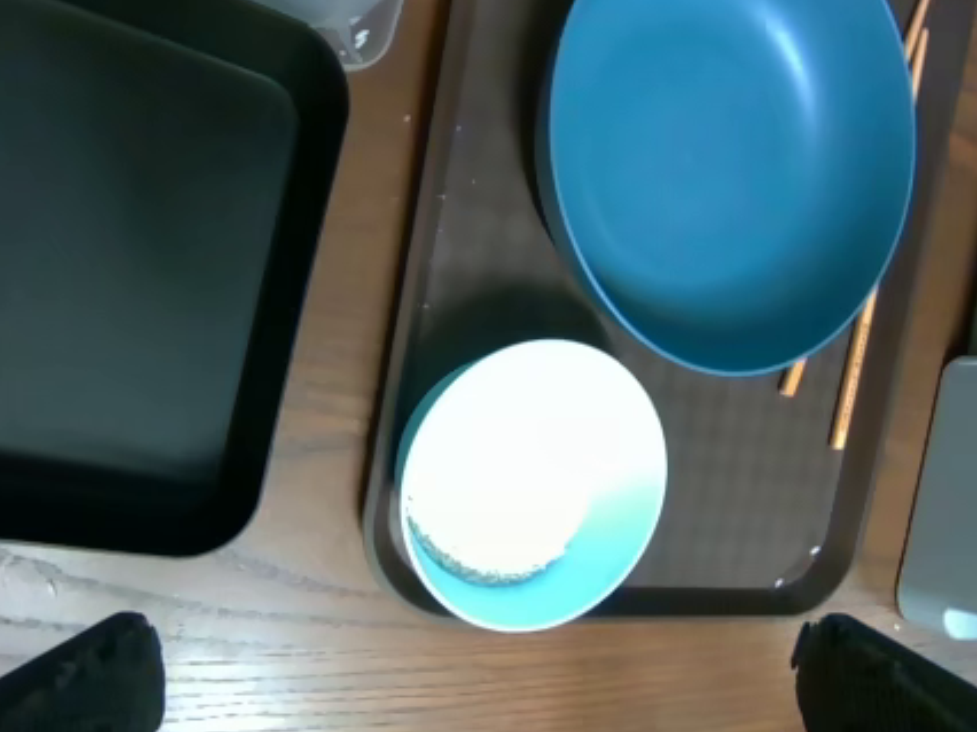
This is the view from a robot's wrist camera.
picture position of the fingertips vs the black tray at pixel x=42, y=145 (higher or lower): Lower
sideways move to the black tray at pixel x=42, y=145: Left 14.9 centimetres
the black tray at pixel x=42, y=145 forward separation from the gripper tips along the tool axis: 19.3 centimetres
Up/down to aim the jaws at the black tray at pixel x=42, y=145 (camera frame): Up
